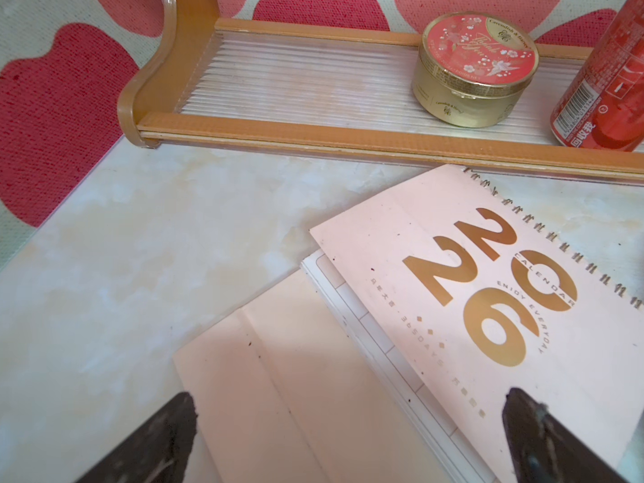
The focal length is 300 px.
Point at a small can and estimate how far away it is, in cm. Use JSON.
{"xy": [477, 64], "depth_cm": 24.4}
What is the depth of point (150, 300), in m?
0.167
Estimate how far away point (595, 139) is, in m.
0.227
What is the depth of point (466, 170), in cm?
21.8
